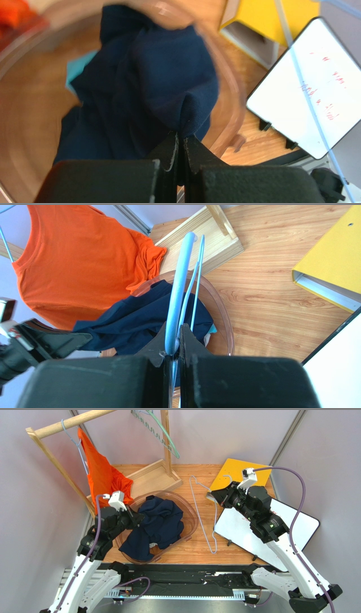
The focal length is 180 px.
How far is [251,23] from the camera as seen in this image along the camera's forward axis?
0.505m

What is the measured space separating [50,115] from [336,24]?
96.3 cm

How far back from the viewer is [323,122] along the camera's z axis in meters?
0.596

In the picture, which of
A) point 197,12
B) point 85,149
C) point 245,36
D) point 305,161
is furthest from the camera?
point 305,161

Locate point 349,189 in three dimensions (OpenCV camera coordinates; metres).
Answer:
(0.407, 0.212, 0.445)

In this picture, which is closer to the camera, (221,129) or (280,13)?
(221,129)

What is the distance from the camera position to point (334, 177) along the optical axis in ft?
1.532

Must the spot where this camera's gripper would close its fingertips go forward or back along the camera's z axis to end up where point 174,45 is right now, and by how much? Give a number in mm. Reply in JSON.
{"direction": "forward", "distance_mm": 27}

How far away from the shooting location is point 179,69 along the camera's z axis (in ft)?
0.562

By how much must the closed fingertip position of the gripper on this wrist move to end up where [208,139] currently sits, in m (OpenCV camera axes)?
(0.055, 0.058, 0.238)

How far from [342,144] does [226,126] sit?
632 millimetres

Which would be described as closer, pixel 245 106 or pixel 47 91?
pixel 47 91

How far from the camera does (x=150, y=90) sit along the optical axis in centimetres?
15.9

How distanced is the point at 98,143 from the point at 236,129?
261 millimetres

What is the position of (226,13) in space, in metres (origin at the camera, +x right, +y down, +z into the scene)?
(0.131, -0.275, 0.560)

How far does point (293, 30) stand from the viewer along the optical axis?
0.555 meters

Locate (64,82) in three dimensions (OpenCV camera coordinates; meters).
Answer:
(-0.218, -0.037, 0.333)

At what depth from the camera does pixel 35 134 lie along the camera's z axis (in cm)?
30.1

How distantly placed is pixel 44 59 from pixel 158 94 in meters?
0.288

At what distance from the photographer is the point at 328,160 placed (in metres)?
0.748

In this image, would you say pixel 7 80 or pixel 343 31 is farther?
pixel 343 31

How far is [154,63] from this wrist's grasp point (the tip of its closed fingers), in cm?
6.3

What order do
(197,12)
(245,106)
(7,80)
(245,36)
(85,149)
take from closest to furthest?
(85,149) → (7,80) → (245,106) → (197,12) → (245,36)

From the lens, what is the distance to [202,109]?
0.412 ft

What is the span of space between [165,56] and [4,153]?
304 millimetres

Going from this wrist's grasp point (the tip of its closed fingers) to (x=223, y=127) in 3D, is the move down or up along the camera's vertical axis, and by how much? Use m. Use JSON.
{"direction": "down", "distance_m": 0.033}

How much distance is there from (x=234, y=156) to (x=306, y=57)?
33.6 cm
